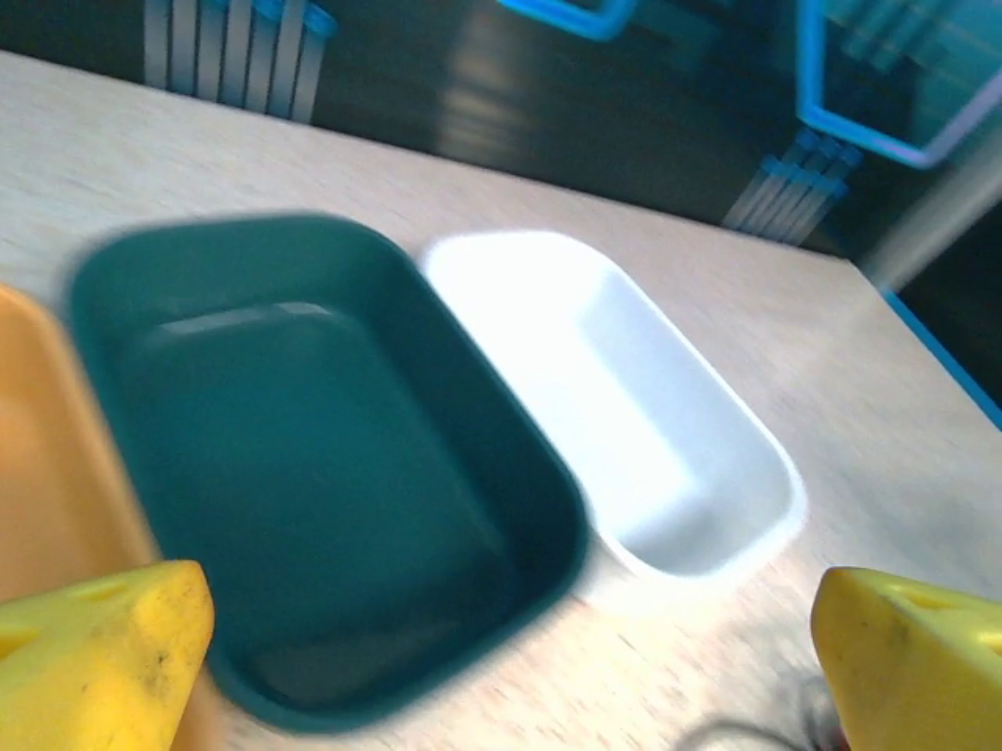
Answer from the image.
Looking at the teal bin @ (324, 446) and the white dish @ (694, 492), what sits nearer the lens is the teal bin.
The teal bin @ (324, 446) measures sixteen centimetres across.
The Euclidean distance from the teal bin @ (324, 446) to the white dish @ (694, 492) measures twenty-four centimetres.
